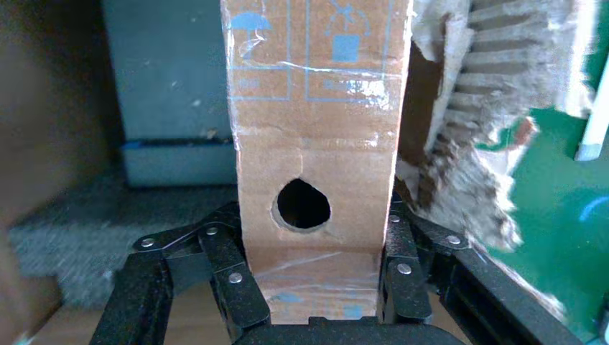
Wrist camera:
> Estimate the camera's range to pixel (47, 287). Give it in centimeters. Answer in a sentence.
The range from the camera to pixel (47, 287) is 26.4 centimeters.
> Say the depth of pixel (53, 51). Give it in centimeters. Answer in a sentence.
The image puts pixel (53, 51) at a depth of 28.6 centimeters.
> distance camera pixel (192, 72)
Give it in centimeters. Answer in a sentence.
The camera sees pixel (192, 72) at a depth of 30.0 centimeters.
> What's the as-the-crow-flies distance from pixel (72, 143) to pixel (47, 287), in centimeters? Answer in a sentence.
Between pixel (72, 143) and pixel (47, 287), the distance is 13.5 centimeters.
